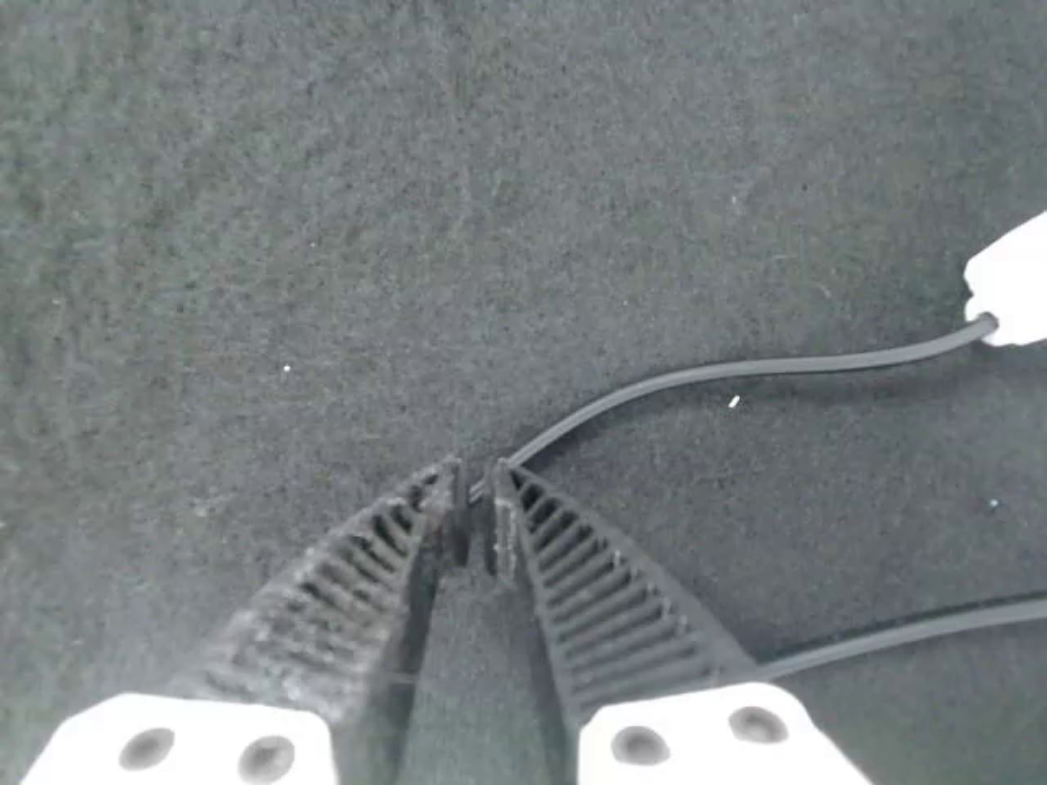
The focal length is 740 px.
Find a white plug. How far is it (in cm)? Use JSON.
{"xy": [1005, 277], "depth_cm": 15.0}
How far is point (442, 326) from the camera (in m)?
0.159
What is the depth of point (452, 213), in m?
0.161
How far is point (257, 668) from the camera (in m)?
0.086
